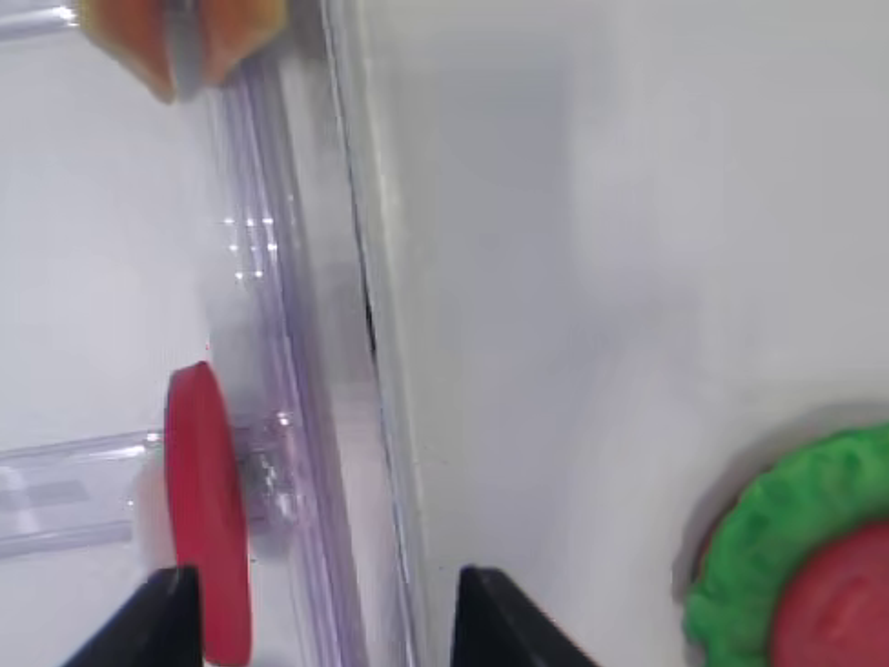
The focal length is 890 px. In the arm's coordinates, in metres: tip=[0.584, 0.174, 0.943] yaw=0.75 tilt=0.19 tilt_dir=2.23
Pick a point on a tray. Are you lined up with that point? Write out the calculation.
Tray: at (562, 272)
Where the gripper would land: (313, 394)
Error right in the picture ≈ 0.074 m
Error up in the picture ≈ 0.037 m
Picture right, in the arm's axes = (cos(yaw), sin(yaw)) = (cos(0.75), sin(0.75)) = (0.732, 0.682)
Picture up, in the arm's axes = (-sin(yaw), cos(yaw)) = (-0.682, 0.732)
Move = error right · picture right + error up · picture up = 0.074 · (0.732, 0.682) + 0.037 · (-0.682, 0.732) = (0.029, 0.078) m
New position = tip + move = (0.584, 0.174) + (0.029, 0.078) = (0.613, 0.252) m
Length of the move = √(0.029² + 0.078²) = 0.083 m
Lined up (within 0.02 m)? 0.083 ≥ 0.02, so no
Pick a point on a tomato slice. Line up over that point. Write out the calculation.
Tomato slice: at (204, 513)
Where the gripper would land: (313, 394)
Error right in the picture ≈ -0.026 m
Error up in the picture ≈ -0.014 m
Picture right, in the arm's axes = (cos(yaw), sin(yaw)) = (cos(0.75), sin(0.75)) = (0.732, 0.682)
Picture up, in the arm's axes = (-sin(yaw), cos(yaw)) = (-0.682, 0.732)
Move = error right · picture right + error up · picture up = -0.026 · (0.732, 0.682) + (-0.014) · (-0.682, 0.732) = (-0.009, -0.028) m
New position = tip + move = (0.584, 0.174) + (-0.009, -0.028) = (0.575, 0.146) m
Length of the move = √((-0.009)² + (-0.028)²) = 0.029 m
Lined up before the move (within 0.02 m)? 0.029 ≥ 0.02, so no
